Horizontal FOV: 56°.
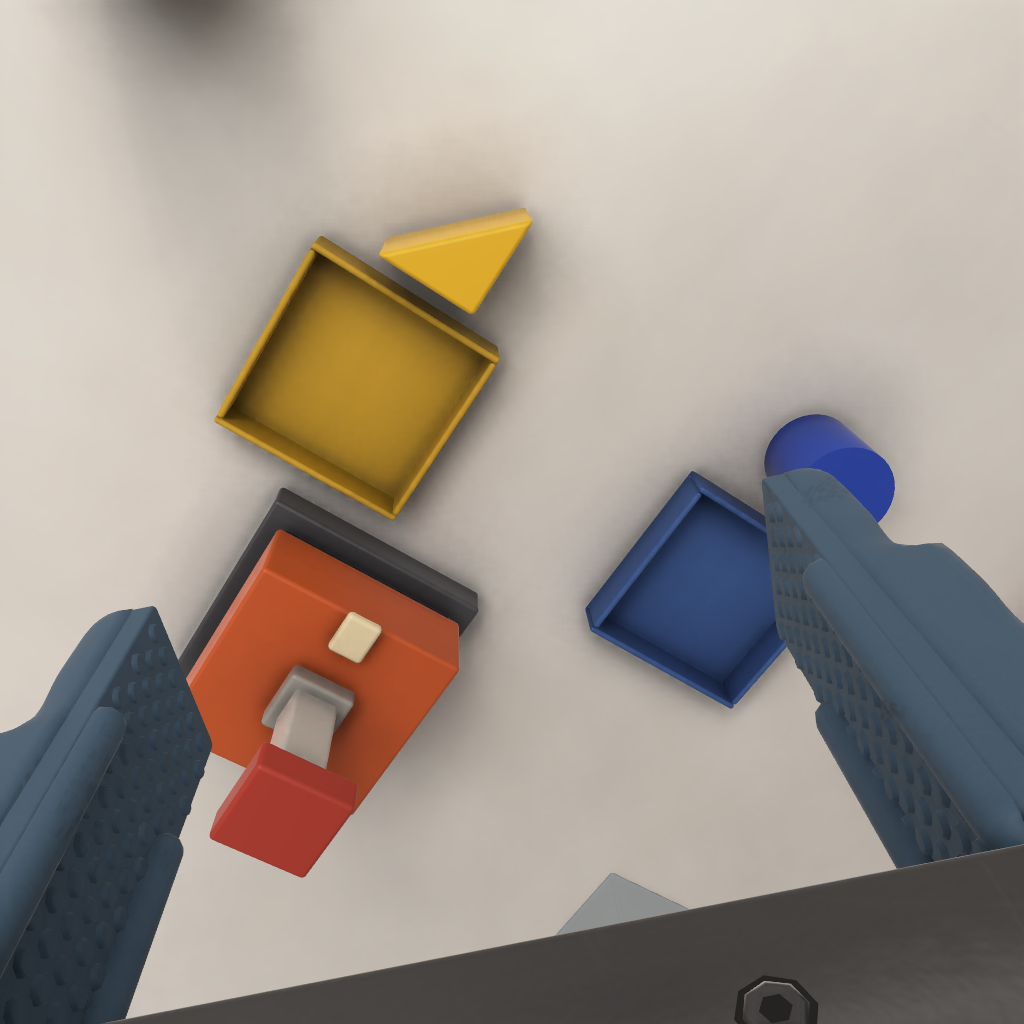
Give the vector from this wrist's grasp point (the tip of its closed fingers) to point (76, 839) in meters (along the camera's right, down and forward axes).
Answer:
(-0.045, 0.022, -0.040)

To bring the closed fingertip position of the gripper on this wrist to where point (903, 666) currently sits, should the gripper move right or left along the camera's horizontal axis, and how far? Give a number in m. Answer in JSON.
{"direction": "right", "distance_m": 0.046}

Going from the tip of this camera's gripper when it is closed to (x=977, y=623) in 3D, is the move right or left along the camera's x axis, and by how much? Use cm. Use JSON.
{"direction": "right", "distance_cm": 5.5}

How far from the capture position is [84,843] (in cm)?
11.3

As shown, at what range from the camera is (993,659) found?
0.094m

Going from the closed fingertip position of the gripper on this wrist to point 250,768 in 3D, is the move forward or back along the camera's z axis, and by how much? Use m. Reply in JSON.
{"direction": "forward", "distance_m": 0.192}

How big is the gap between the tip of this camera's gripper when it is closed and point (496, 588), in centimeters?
32.4

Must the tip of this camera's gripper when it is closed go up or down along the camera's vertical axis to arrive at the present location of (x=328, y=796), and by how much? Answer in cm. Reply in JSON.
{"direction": "down", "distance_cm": 8.6}

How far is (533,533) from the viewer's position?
18.29 inches

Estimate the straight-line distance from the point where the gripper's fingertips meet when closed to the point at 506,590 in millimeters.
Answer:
325

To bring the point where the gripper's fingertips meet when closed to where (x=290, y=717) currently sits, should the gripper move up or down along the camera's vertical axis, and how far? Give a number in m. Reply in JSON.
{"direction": "down", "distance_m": 0.067}

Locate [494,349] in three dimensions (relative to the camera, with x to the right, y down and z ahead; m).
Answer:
(-0.008, -0.071, 0.415)

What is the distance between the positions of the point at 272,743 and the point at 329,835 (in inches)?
2.14

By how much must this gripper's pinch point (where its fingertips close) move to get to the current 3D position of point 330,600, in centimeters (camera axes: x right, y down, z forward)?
(-7.0, 2.0, 24.9)

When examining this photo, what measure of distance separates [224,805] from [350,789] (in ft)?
0.153

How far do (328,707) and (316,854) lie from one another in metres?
0.067

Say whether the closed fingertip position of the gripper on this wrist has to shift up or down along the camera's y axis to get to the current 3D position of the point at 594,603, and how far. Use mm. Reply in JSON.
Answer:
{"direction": "down", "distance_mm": 29}

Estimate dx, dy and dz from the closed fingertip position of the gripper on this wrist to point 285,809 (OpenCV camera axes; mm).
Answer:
(-76, 91, 193)

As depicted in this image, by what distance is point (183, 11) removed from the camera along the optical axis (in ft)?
1.200

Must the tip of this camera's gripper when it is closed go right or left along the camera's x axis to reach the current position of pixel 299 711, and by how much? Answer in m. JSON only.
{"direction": "left", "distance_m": 0.081}
